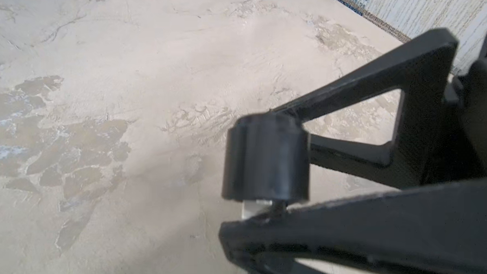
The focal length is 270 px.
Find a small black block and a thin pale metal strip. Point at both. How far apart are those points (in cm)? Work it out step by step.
Small black block: at (265, 158), depth ~ 7.6 cm
Thin pale metal strip: at (253, 210), depth ~ 8.2 cm
Difference in the image plane ~ 1.5 cm
Depth difference = 8.2 - 7.6 = 0.6 cm
Distance = sqrt(difference in the image plane**2 + depth difference**2) = sqrt(1.5**2 + 0.6**2) = 1.6 cm
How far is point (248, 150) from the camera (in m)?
0.077
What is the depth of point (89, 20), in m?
0.329
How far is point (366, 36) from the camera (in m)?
0.459
